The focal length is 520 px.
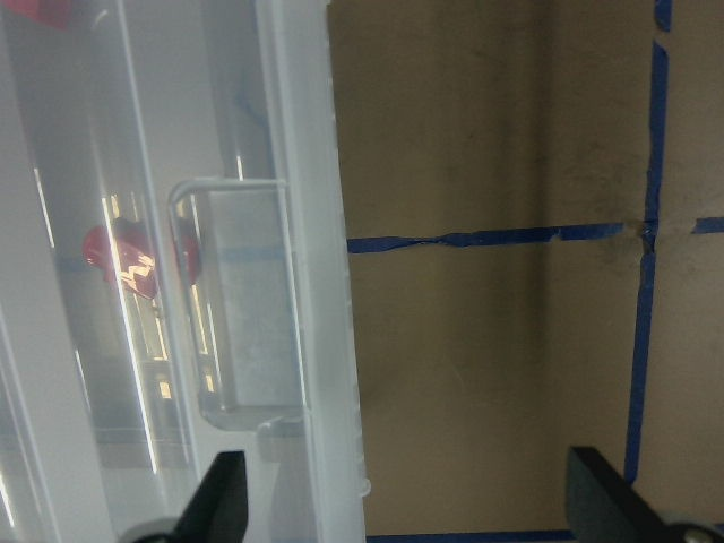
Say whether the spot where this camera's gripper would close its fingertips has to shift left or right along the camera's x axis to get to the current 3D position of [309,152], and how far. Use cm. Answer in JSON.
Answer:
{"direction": "left", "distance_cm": 3.0}

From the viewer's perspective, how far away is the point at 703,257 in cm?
34.1

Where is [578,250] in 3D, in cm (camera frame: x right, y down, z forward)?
(13.8, -1.1, 34.3)

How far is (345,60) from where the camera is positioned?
318 millimetres

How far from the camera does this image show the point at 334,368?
0.600ft

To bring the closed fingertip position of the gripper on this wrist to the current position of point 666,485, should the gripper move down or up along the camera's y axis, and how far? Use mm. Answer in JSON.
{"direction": "down", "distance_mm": 102}

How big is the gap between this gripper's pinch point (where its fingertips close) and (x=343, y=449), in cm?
3.9

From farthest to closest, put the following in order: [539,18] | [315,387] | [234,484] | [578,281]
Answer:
[578,281] > [539,18] > [315,387] > [234,484]

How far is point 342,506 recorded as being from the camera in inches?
7.79

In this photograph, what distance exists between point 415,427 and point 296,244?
0.808 ft

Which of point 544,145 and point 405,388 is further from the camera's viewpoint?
point 405,388

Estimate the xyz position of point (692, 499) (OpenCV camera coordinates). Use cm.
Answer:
(24.3, 17.4, 39.0)

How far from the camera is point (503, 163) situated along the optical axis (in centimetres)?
33.0

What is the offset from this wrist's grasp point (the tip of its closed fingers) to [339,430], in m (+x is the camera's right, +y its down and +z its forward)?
(-0.021, -0.001, 0.030)

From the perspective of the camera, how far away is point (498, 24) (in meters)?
0.31

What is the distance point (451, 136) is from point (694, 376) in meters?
0.24

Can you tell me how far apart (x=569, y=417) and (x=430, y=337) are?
118mm

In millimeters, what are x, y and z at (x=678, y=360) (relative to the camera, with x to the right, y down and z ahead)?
(214, 64, 361)

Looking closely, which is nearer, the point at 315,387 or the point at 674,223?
the point at 315,387

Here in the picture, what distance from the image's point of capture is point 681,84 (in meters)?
0.31

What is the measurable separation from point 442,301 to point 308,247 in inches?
7.99

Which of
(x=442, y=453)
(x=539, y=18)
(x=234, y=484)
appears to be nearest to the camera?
(x=234, y=484)

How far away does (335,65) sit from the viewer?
319 mm

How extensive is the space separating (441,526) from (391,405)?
4.37 inches

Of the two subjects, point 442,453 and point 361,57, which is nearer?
point 361,57

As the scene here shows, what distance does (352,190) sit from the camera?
13.35 inches

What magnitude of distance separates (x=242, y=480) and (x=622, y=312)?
0.30 m
